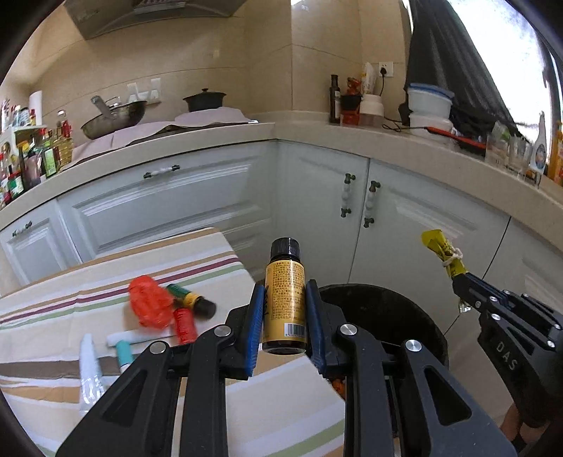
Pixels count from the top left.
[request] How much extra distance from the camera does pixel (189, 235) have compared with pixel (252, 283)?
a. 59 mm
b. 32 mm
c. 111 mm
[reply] c
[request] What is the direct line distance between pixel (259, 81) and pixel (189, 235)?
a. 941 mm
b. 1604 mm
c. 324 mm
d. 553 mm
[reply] a
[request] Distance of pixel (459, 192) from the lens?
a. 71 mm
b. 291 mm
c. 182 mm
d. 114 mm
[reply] b
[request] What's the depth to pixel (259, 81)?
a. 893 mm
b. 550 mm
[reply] a
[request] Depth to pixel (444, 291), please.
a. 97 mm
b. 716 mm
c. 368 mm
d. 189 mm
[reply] c
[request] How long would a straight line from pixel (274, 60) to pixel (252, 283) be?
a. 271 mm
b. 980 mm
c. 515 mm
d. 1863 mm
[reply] b
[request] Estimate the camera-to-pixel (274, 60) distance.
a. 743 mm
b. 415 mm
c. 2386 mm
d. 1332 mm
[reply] a
